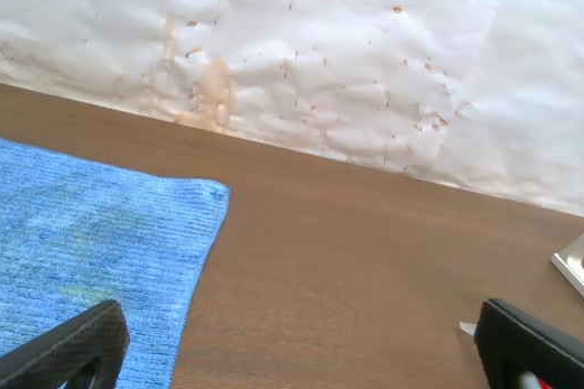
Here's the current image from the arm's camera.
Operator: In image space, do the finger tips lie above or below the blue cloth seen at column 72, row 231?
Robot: below
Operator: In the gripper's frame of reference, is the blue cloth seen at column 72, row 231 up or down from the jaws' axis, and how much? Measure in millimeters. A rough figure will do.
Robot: down: 108
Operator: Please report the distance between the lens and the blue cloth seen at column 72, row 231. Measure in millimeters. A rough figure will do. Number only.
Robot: 329
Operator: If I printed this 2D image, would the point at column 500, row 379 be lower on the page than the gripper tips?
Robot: yes
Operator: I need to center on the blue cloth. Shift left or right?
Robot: left
